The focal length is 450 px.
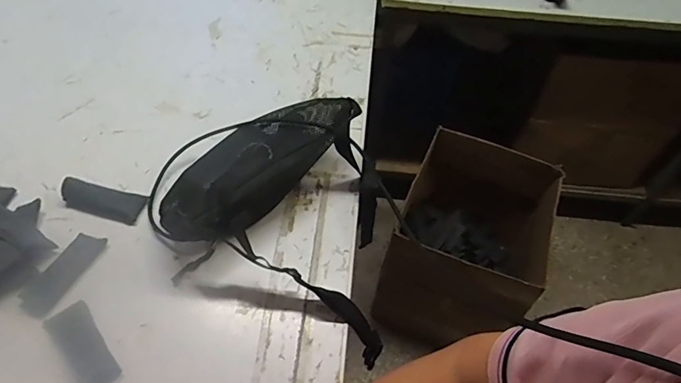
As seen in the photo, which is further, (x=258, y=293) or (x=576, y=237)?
(x=576, y=237)

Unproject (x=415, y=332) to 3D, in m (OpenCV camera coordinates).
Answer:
(0.207, 0.388, 1.237)

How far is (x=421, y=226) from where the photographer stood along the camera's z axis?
130.1cm

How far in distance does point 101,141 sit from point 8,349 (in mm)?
316

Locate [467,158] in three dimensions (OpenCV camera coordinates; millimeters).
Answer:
(341, -89, 1205)

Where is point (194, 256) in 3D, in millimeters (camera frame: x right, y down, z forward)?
(-182, 82, 561)

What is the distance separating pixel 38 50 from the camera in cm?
81.2

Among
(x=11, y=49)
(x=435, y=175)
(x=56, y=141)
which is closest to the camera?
(x=56, y=141)

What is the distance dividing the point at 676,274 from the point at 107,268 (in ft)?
5.423

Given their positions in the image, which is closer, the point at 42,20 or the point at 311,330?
the point at 311,330

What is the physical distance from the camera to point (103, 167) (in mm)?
654

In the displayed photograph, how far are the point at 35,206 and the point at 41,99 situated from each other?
246 millimetres

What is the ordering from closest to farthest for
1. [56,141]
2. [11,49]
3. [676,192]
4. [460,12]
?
[56,141], [11,49], [460,12], [676,192]

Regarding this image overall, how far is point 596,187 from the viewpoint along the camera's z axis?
1.435m

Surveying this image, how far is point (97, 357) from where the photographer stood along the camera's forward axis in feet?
1.591

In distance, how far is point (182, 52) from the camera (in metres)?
0.817

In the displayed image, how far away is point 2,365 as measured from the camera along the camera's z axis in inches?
18.75

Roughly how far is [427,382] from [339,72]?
0.576 m

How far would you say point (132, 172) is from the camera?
2.135 feet

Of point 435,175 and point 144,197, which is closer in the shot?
point 144,197

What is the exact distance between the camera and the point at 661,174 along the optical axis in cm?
136.3

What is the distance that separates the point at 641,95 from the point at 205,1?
41.77 inches

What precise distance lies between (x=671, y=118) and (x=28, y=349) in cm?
143.2
